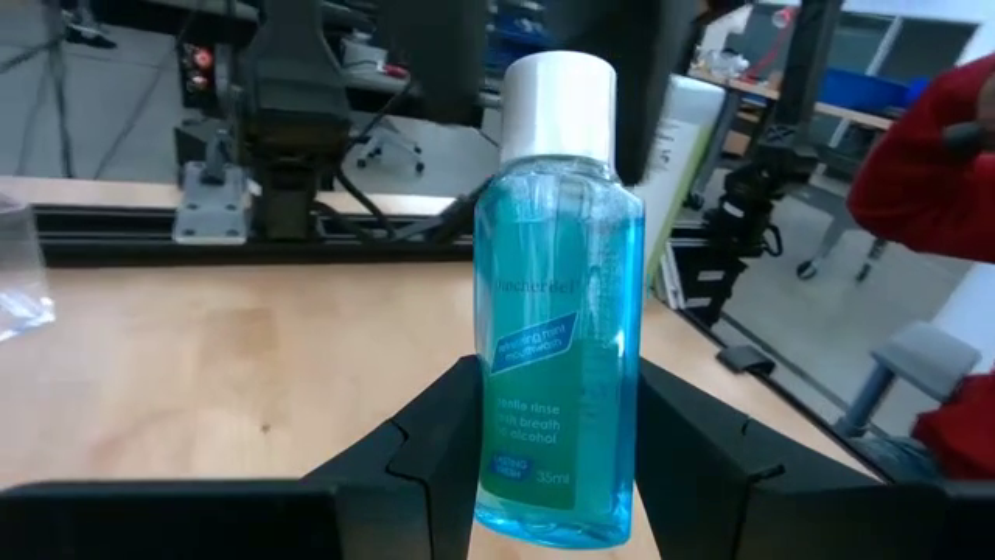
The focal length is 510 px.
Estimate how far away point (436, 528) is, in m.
0.064
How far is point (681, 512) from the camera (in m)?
0.076
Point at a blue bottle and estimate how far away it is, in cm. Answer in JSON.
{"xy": [555, 296], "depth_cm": 9.1}
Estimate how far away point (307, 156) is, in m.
0.413
